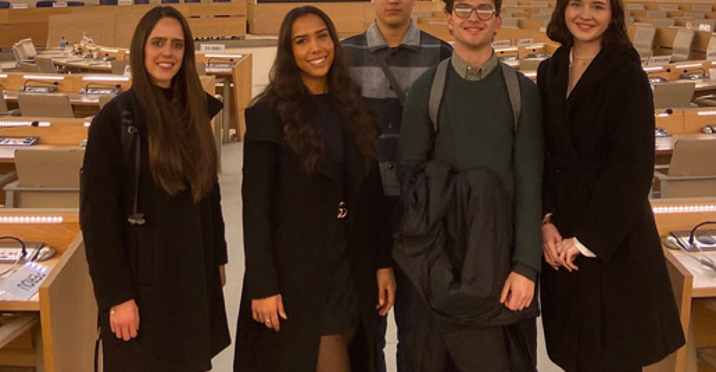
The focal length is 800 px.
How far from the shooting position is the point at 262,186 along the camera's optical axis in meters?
2.12

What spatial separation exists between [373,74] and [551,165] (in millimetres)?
695

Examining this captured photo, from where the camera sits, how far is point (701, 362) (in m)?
3.02

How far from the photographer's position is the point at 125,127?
2.11m

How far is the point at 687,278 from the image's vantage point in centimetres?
244

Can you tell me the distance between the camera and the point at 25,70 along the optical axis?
10486 millimetres

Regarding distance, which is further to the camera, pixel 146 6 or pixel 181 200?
pixel 146 6

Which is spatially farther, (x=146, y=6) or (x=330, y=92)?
(x=146, y=6)

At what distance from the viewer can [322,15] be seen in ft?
7.11

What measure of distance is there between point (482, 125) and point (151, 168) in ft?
2.88

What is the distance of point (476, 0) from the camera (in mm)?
2091

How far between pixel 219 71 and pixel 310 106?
265 inches

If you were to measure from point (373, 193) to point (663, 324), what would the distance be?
2.79ft

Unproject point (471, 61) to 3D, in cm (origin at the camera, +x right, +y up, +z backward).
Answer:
(30, 33, -212)

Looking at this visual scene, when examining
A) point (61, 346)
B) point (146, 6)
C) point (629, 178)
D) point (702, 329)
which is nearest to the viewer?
point (629, 178)

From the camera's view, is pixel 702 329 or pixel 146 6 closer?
pixel 702 329

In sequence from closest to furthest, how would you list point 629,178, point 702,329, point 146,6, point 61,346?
1. point 629,178
2. point 61,346
3. point 702,329
4. point 146,6

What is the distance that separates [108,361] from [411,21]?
1.39 m

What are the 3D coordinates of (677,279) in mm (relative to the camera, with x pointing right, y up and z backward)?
(1007, -295, -2504)

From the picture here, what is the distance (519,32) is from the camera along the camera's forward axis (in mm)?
13493

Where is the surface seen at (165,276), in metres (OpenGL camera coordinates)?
(-0.51, -0.24, -2.15)

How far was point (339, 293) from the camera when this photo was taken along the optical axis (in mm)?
2205

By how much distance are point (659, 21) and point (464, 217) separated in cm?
1498
